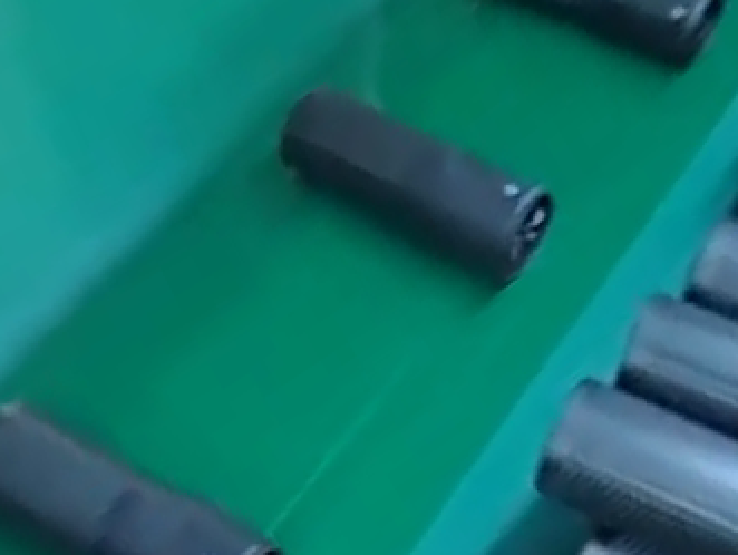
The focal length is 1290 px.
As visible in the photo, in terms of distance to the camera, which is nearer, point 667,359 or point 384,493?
point 667,359

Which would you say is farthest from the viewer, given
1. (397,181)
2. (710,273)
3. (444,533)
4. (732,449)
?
(397,181)

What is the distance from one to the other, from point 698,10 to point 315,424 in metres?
0.387

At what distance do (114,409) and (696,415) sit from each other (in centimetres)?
31.9

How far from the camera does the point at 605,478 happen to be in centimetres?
53.1

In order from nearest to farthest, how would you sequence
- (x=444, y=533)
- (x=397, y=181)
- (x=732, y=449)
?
1. (x=732, y=449)
2. (x=444, y=533)
3. (x=397, y=181)

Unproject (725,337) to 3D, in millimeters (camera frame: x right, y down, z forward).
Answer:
(156, 26, 566)

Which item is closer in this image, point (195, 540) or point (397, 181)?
point (195, 540)

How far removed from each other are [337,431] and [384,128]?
200 millimetres

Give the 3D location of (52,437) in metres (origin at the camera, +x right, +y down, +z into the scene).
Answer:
(-0.158, 0.080, 0.645)

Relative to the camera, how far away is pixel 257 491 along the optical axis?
0.680 meters

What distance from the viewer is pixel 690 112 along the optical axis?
857 mm

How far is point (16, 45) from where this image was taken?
3.254ft

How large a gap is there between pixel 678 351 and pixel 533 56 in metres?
0.384

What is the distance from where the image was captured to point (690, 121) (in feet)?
2.798

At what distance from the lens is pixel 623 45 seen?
878 millimetres

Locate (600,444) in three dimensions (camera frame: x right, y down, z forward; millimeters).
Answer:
(95, 69, 531)

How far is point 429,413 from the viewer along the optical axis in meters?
0.675

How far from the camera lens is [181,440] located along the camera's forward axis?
69.3 cm

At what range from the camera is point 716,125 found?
846 mm

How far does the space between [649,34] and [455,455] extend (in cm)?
35.5

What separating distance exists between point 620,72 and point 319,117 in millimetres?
218
